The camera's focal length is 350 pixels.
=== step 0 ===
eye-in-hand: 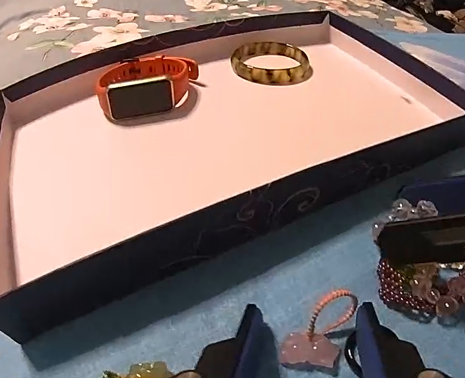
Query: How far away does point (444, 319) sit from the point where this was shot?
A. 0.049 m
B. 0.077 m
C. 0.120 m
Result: C
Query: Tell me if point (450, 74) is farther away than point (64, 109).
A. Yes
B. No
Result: A
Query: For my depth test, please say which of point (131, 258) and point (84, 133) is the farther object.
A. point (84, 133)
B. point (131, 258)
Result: A
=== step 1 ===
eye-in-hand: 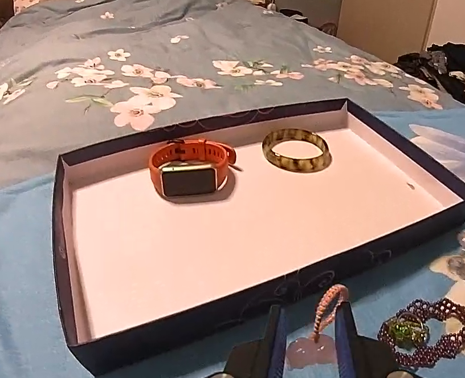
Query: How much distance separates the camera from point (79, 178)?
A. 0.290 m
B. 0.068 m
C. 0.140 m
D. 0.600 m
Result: A
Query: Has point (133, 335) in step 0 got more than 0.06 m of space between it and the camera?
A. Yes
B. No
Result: A
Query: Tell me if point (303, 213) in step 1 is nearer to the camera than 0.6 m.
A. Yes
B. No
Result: A
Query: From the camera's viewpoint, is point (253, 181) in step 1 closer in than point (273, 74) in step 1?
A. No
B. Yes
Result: B
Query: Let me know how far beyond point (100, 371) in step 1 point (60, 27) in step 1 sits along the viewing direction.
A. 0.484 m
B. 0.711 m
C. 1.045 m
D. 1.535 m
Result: C
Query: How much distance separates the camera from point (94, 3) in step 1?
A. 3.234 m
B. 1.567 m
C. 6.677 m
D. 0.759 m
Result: B
